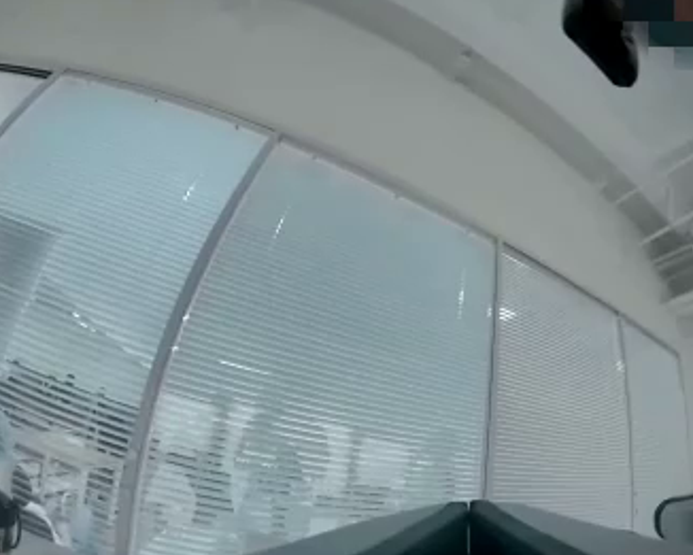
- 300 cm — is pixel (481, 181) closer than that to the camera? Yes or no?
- yes
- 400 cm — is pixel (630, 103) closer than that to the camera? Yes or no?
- yes
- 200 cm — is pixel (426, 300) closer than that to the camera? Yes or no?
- yes
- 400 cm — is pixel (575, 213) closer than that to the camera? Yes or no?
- yes
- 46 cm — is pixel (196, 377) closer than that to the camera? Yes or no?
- no
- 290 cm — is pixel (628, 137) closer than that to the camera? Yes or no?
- yes
